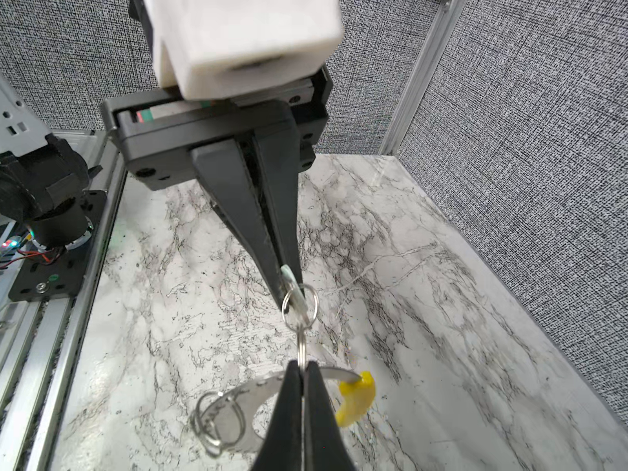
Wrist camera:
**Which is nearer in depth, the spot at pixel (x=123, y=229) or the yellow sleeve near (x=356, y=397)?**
the yellow sleeve near (x=356, y=397)

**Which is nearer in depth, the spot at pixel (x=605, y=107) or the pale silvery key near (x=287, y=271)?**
the pale silvery key near (x=287, y=271)

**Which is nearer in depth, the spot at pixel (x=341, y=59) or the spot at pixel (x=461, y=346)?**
the spot at pixel (x=461, y=346)

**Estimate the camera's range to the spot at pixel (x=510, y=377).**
420 mm

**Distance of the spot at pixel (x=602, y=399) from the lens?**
443 mm

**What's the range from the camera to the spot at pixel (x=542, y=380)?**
429 mm

